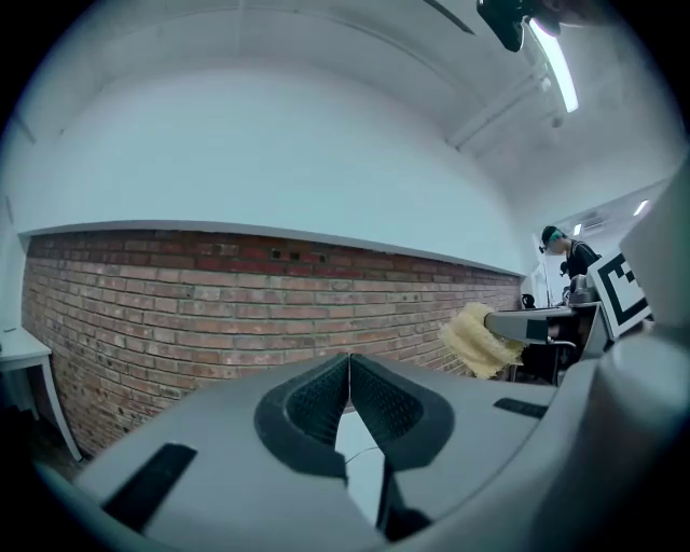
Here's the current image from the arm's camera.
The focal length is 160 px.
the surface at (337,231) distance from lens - 23.6in
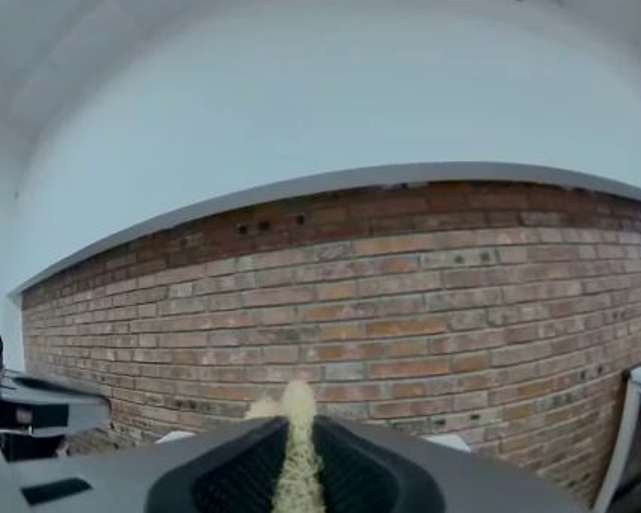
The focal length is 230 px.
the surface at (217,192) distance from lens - 24.1in
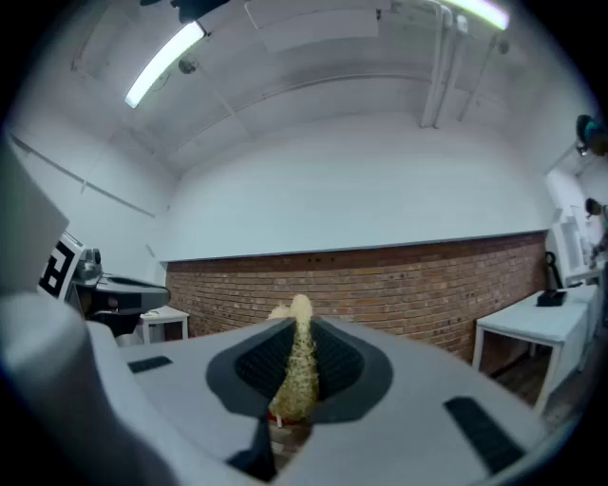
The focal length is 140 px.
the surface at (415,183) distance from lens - 38.3in
